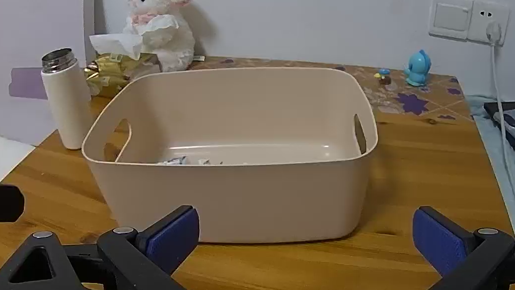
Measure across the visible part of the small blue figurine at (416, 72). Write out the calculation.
True size: about 7.6 cm
Endpoints: (412, 86), (424, 50)
Size in pixels = sqrt((424 - 412)^2 + (86 - 50)^2) = 38 px
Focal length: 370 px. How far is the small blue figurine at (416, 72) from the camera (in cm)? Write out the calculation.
Distance = focal length * true size / size in pixels = 370 * 7.6 / 38 = 74.0 cm
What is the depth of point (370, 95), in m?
0.682
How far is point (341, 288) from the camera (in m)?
0.335
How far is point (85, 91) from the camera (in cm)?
50.2
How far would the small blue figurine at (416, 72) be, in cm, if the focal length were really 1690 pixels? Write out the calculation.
Distance = focal length * true size / size in pixels = 1690 * 7.6 / 38 = 338.0 cm
